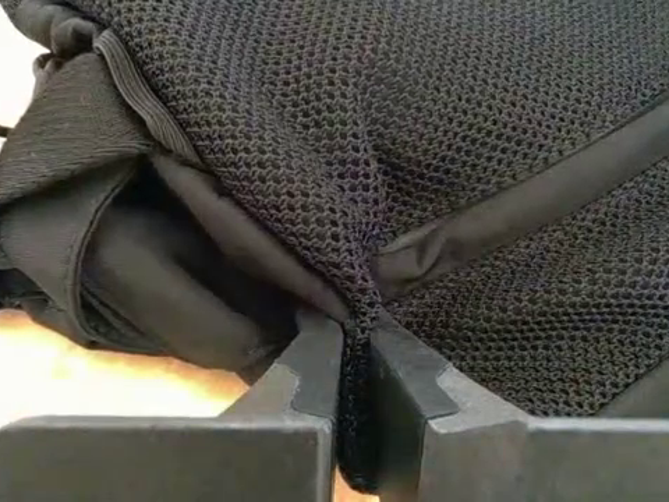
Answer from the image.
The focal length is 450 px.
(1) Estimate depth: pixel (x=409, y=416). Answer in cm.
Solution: 6.4 centimetres
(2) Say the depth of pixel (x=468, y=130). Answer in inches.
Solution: 4.9 inches
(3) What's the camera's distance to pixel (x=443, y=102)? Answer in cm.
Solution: 12.4 centimetres
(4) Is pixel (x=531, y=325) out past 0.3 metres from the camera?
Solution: No
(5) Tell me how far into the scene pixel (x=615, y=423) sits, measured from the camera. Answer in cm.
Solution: 3.7 centimetres
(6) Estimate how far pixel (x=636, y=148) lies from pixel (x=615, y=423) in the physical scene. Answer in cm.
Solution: 13.1 centimetres
